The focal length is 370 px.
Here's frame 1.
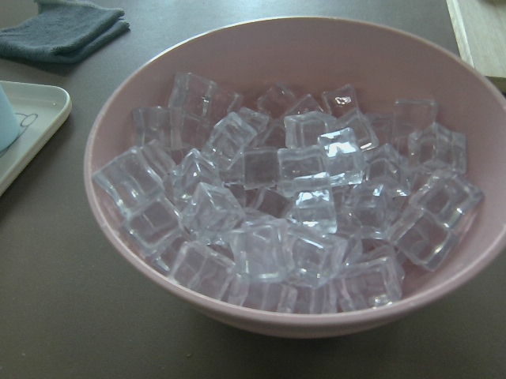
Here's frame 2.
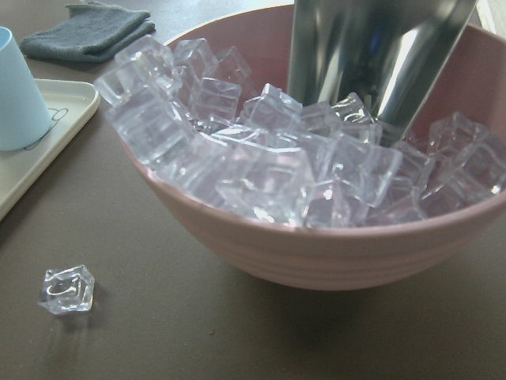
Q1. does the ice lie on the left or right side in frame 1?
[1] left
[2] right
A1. [2] right

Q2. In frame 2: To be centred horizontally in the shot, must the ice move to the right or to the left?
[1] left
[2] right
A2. [2] right

